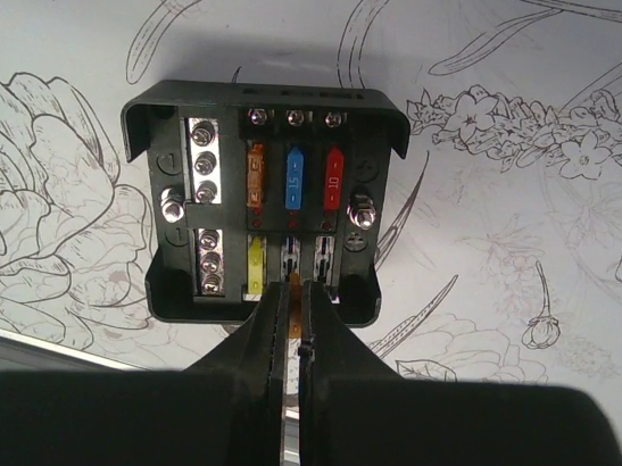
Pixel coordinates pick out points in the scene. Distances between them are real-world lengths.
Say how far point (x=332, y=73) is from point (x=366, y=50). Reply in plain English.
My estimate is 14 mm.
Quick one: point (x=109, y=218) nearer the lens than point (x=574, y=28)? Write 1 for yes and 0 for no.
0
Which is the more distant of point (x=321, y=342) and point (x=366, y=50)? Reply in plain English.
Probably point (x=366, y=50).
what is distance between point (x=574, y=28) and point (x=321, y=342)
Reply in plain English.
Straight line: 146 mm.
